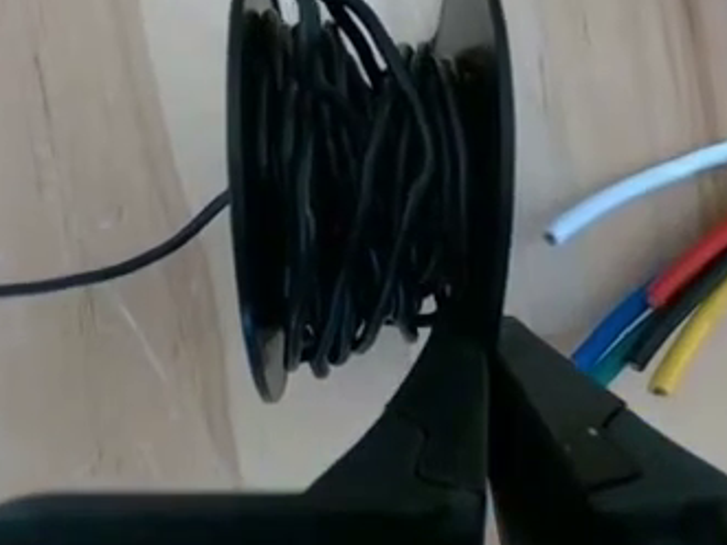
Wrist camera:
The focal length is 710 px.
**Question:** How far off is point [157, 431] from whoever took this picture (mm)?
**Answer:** Somewhere near 149 mm.

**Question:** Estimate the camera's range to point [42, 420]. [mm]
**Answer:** Roughly 148 mm from the viewpoint.

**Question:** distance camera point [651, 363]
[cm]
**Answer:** Point [651, 363] sits about 14.9 cm away.

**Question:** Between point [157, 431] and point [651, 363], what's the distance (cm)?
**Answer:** I'd say 10.4 cm.

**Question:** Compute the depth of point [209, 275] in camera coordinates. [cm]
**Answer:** I'd say 14.7 cm.

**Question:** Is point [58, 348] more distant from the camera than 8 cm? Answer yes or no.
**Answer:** Yes.

